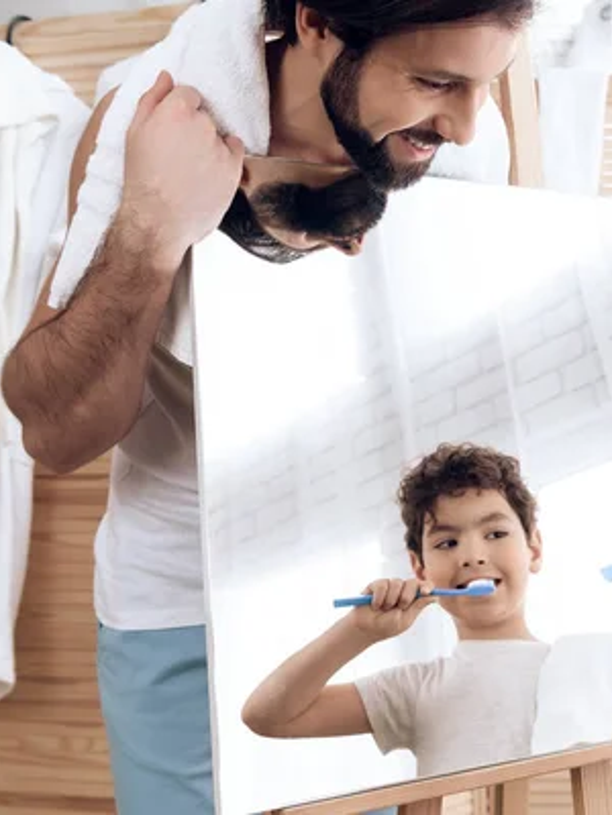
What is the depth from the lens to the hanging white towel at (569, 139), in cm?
190.5
